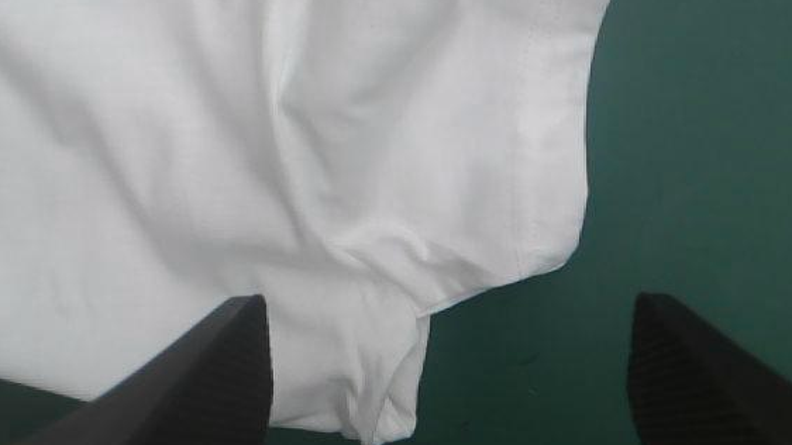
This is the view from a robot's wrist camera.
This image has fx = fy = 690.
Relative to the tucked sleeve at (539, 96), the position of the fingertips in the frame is lower.
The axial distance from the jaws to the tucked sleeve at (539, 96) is 11.8cm.
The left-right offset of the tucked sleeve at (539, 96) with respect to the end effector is 3.2cm to the right.
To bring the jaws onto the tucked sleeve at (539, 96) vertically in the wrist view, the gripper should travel 1.3cm up.
